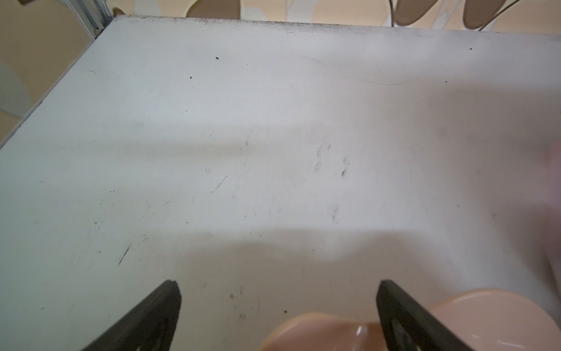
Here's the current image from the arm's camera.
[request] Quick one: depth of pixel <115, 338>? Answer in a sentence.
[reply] In camera coordinates, pixel <115, 338> has a depth of 61 mm.
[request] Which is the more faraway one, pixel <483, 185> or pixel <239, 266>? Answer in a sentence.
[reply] In this photo, of pixel <483, 185> and pixel <239, 266>, the more distant one is pixel <483, 185>.
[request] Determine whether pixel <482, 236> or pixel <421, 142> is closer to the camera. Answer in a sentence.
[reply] Of pixel <421, 142> and pixel <482, 236>, the one nearer the lens is pixel <482, 236>.
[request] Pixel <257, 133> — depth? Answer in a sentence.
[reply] The camera is separated from pixel <257, 133> by 207 mm.
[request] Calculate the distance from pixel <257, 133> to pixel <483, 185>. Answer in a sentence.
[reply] The distance separating pixel <257, 133> and pixel <483, 185> is roughly 216 mm.
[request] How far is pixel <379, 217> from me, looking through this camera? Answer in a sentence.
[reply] The estimated depth of pixel <379, 217> from the camera is 165 mm.
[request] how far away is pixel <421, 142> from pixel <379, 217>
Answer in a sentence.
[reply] Pixel <379, 217> and pixel <421, 142> sit about 102 mm from each other.
